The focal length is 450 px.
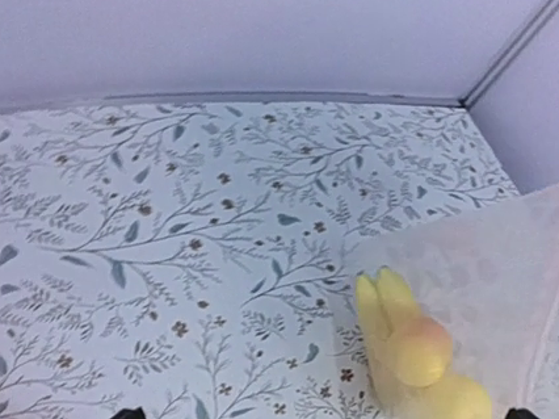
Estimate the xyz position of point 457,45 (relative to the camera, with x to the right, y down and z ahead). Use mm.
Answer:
(342, -323, 786)

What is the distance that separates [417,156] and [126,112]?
489 mm

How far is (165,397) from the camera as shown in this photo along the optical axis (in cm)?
41.4

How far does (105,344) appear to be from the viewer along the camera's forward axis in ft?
1.384

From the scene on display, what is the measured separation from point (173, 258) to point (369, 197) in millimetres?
309

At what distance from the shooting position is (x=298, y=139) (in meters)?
0.675

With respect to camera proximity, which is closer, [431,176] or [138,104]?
[138,104]

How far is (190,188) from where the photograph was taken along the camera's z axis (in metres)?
0.559

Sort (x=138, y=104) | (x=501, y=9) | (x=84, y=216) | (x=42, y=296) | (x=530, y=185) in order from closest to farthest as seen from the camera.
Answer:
(x=42, y=296), (x=84, y=216), (x=138, y=104), (x=501, y=9), (x=530, y=185)

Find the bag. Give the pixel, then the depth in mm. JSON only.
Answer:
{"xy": [537, 283], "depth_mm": 234}

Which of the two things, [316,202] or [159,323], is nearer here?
[159,323]

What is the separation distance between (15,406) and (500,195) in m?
0.850

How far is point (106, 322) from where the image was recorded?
17.09 inches

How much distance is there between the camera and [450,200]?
2.388ft

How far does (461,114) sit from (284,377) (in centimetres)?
70.0

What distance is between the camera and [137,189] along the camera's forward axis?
1.744ft

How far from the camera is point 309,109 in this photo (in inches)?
28.37

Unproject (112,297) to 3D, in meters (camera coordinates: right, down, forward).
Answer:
(-0.180, 0.093, 0.451)
